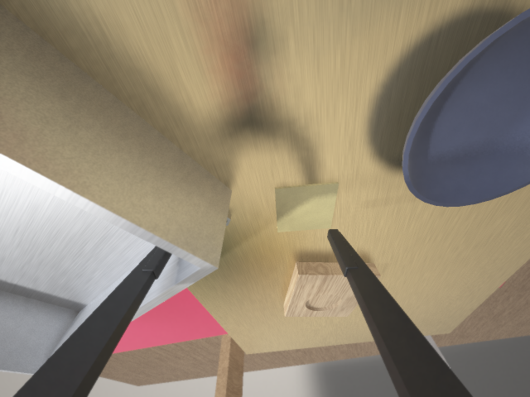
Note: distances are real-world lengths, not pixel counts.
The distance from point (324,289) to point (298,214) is 112 mm.
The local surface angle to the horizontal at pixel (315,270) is 90 deg.
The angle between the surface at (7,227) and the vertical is 90 deg.
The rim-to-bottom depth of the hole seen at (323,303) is 4 mm.
